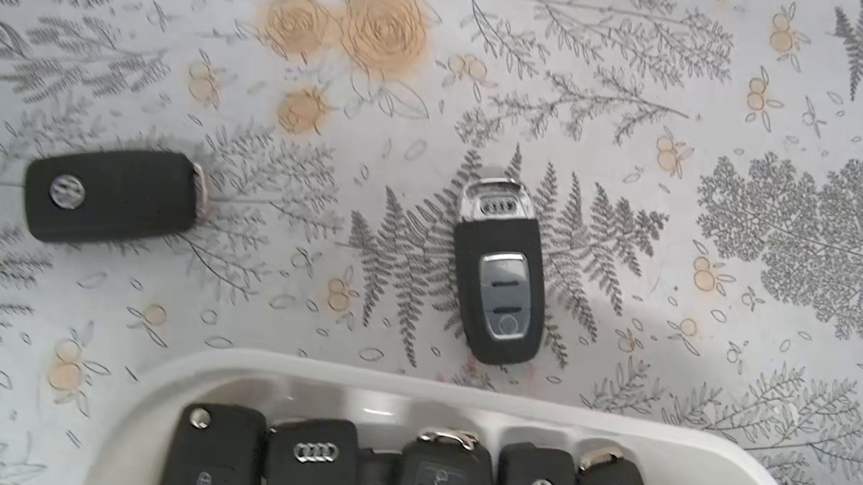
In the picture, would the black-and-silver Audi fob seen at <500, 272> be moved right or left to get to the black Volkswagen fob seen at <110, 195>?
left
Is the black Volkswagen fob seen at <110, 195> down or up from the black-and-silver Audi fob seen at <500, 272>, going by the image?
up
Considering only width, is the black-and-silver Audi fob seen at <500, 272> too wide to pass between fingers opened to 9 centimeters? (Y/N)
N
